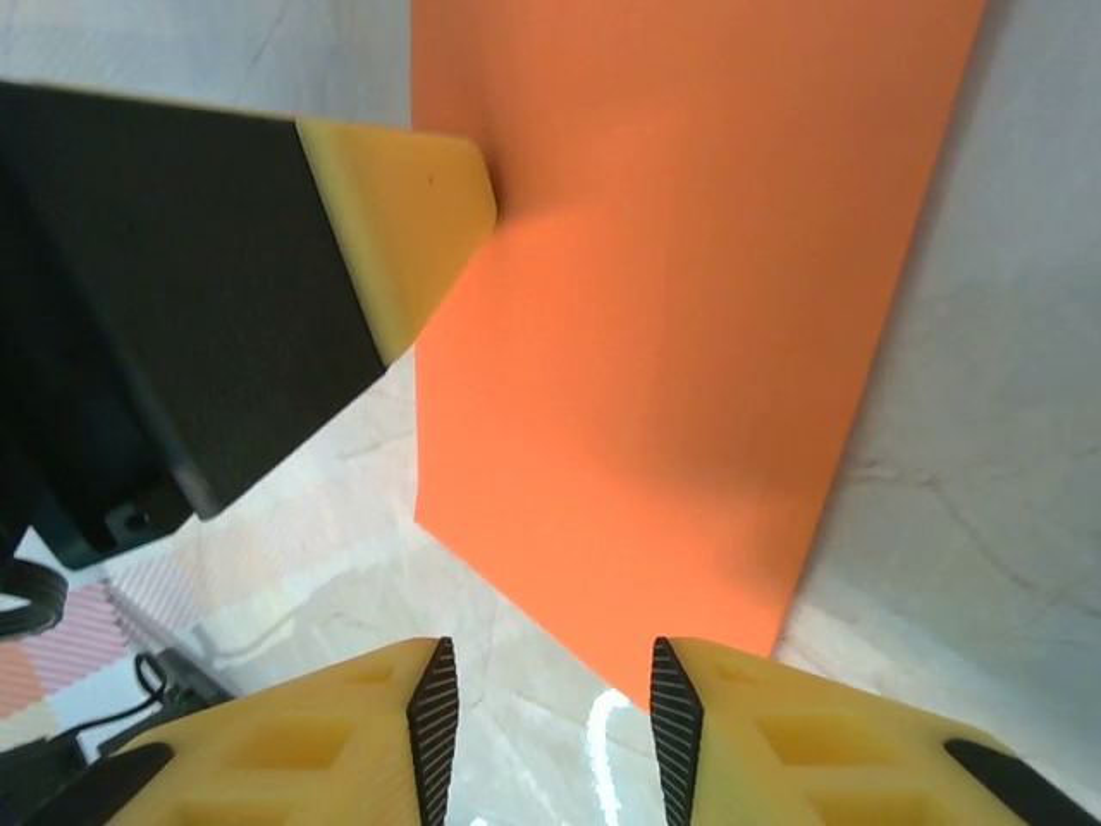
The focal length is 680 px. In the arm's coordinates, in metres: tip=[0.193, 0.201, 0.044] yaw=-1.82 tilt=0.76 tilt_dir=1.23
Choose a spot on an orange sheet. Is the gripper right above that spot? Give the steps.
Orange sheet: at (644, 365)
Spot straight below the gripper: (696, 558)
Error right in the picture ≈ -0.012 m
Error up in the picture ≈ 0.032 m
Picture right, in the arm's axes = (cos(yaw), sin(yaw)) = (cos(-1.82), sin(-1.82)) = (-0.247, -0.969)
Picture up, in the arm's axes = (-sin(yaw), cos(yaw)) = (0.969, -0.247)
Move = error right · picture right + error up · picture up = -0.012 · (-0.247, -0.969) + 0.032 · (0.969, -0.247) = (0.034, 0.004) m
Goal = tip + move = (0.193, 0.201) + (0.034, 0.004) = (0.227, 0.205) m
Length of the move = √(0.034² + 0.004²) = 0.034 m
Lined up (within 0.02 m)? 0.034 ≥ 0.02, so no
